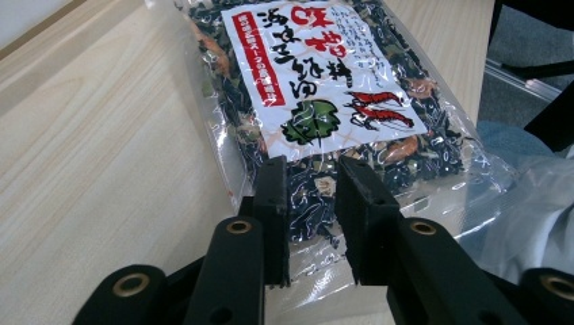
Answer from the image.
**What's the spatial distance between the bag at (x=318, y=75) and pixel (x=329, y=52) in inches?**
0.9

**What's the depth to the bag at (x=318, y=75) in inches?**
7.0

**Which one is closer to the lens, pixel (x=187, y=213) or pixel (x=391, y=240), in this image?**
pixel (x=391, y=240)

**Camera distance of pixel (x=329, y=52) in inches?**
7.4

